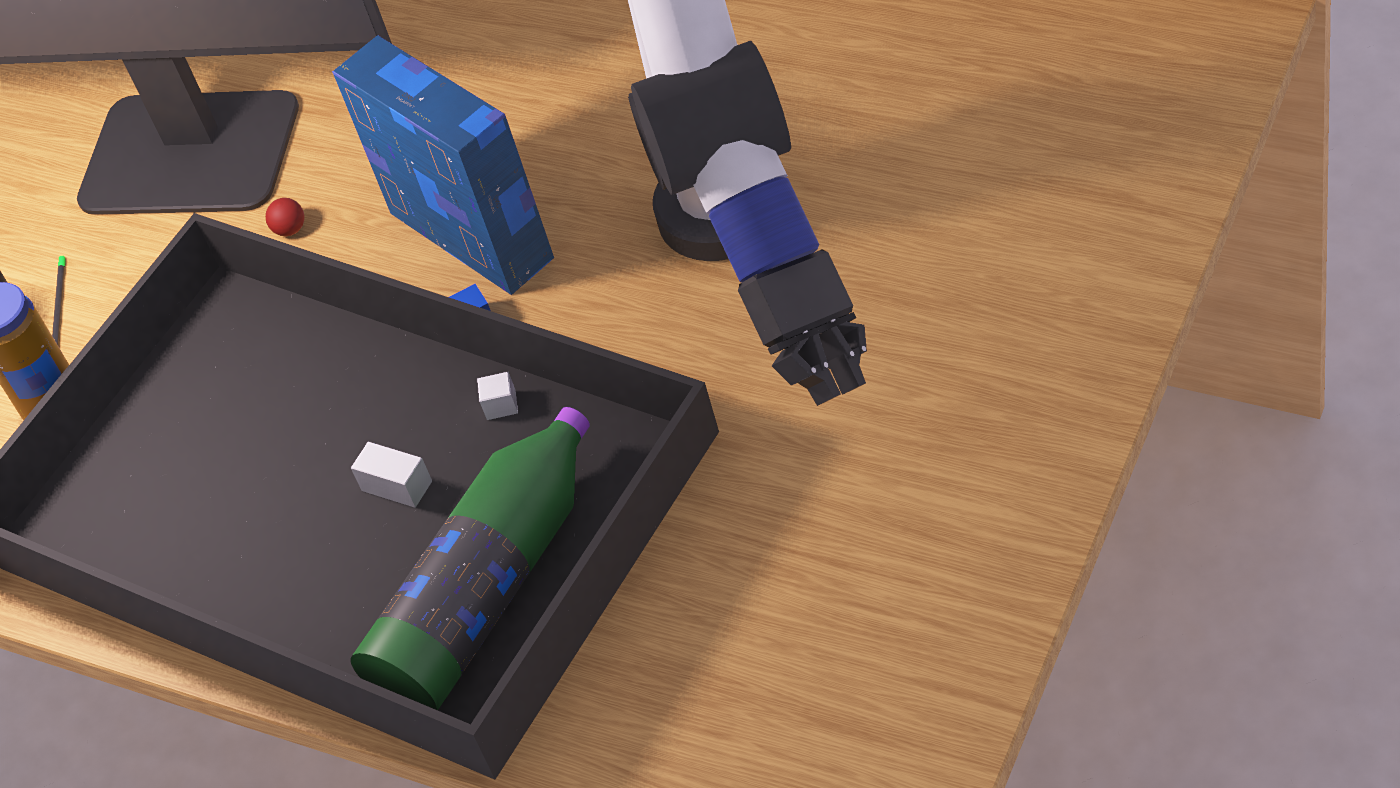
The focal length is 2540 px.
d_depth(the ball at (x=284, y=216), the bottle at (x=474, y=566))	0.38 m
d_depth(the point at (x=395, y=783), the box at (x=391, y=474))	0.67 m
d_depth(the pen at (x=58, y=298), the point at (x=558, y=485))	0.35 m
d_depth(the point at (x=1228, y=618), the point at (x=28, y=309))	0.52 m
